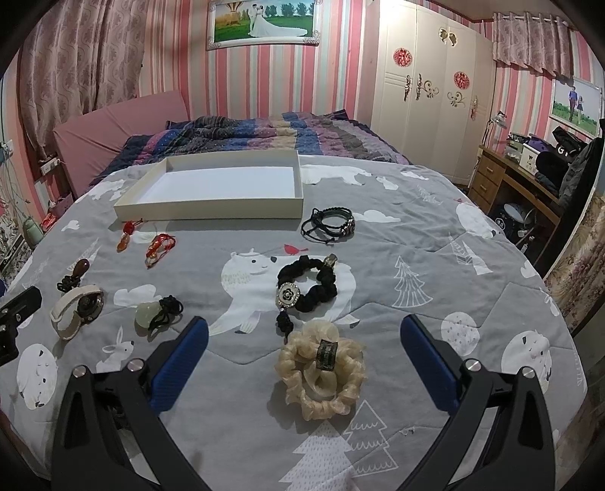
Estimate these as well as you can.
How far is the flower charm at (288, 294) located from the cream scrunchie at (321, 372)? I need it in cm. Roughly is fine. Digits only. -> 8
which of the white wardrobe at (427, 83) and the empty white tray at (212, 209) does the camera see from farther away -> white wardrobe
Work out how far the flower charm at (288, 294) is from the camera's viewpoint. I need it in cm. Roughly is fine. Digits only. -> 22
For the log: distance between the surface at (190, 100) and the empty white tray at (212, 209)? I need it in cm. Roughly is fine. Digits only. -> 302
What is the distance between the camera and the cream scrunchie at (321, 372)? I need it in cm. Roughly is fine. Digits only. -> 16
